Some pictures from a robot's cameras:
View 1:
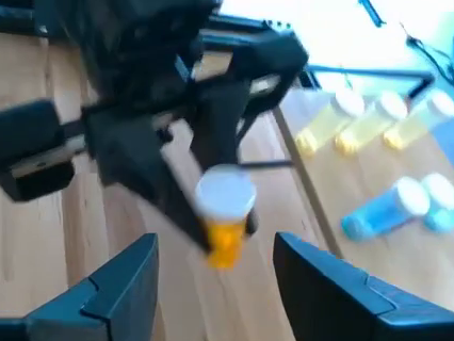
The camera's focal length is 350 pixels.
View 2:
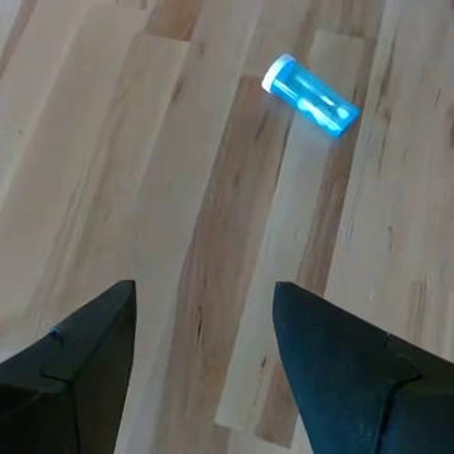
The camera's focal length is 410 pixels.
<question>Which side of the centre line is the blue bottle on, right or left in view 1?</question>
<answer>right</answer>
